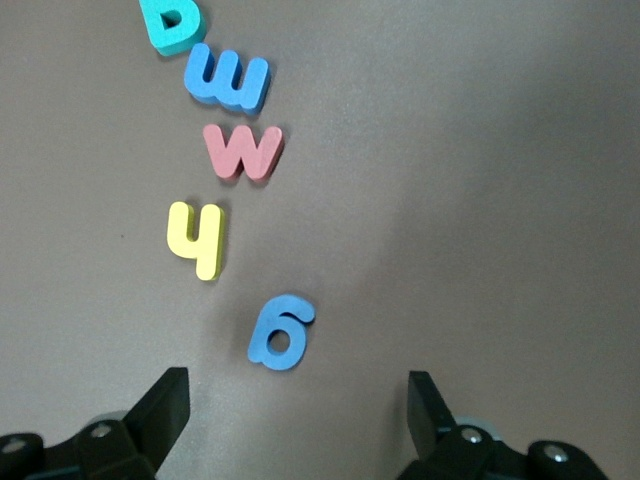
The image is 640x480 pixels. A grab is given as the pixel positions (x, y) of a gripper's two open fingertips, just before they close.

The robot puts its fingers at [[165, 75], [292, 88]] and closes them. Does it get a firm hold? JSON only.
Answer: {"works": true}

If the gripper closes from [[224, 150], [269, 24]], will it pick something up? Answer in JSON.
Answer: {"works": false, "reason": "blocked"}

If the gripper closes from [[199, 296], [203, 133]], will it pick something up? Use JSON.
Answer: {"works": false, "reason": "blocked"}

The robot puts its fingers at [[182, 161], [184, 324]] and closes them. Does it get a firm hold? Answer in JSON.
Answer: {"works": true}

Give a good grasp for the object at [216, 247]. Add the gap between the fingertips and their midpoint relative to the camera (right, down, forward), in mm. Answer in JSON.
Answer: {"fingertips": [[148, 241], [248, 243]], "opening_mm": 46, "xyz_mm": [-57, -1, 177]}

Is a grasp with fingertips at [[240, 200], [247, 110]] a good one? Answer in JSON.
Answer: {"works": false, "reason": "blocked"}

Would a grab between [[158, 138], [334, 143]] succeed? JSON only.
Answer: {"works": true}

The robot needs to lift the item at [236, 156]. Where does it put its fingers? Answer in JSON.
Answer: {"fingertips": [[167, 165], [328, 139]]}

